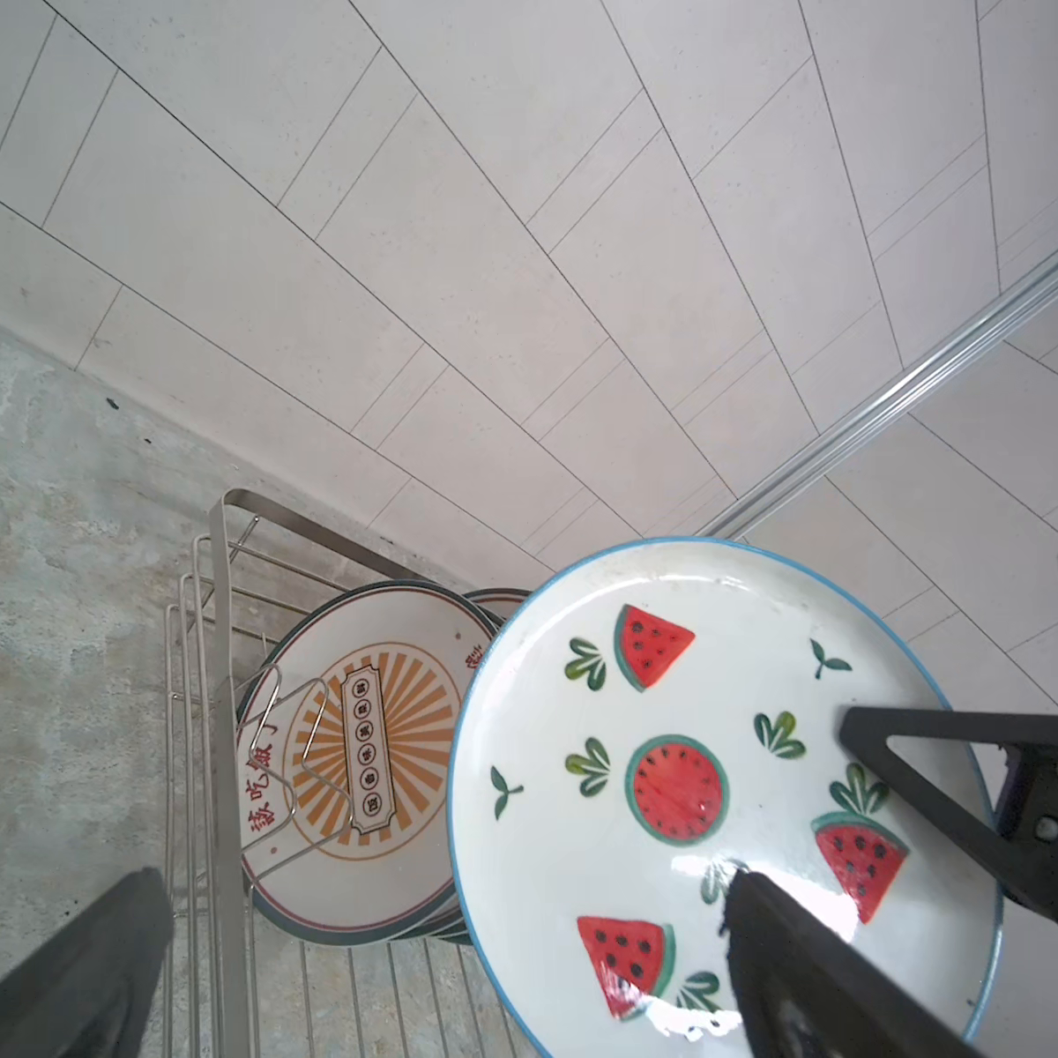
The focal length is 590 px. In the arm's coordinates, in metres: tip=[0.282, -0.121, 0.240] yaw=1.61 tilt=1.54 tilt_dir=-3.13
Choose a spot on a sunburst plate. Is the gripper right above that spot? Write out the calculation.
Sunburst plate: at (357, 778)
Spot straight below the gripper: below the picture
Offset right in the picture ≈ 0.075 m
Offset up in the picture ≈ 0.163 m
Picture right, in the arm's axes = (cos(yaw), sin(yaw)) = (cos(1.61), sin(1.61)) = (-0.039, 0.999)
Picture up, in the arm's axes = (-sin(yaw), cos(yaw)) = (-0.999, -0.039)
Move = offset right * picture right + offset up * picture up = 0.075 * (-0.039, 0.999) + 0.163 * (-0.999, -0.039) = (-0.166, 0.069) m
Target = tip + move = (0.282, -0.121) + (-0.166, 0.069) = (0.116, -0.052) m
Distance to move = sqrt((-0.166)^2 + 0.069^2) = 0.180 m
Lined up (within 0.02 m)? 0.180 >= 0.02, so no
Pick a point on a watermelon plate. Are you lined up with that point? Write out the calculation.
Watermelon plate: at (678, 695)
Spot straight below the gripper: below the picture
Offset right in the picture ≈ 0.137 m
Offset up in the picture ≈ 0.144 m
Picture right, in the arm's axes = (cos(yaw), sin(yaw)) = (cos(1.61), sin(1.61)) = (-0.039, 0.999)
Picture up, in the arm's axes = (-sin(yaw), cos(yaw)) = (-0.999, -0.039)
Move = offset right * picture right + offset up * picture up = 0.137 * (-0.039, 0.999) + 0.144 * (-0.999, -0.039) = (-0.149, 0.131) m
Target = tip + move = (0.282, -0.121) + (-0.149, 0.131) = (0.133, 0.010) m
Distance to move = sqrt((-0.149)^2 + 0.131^2) = 0.198 m
Lined up (within 0.02 m)? 0.198 >= 0.02, so no
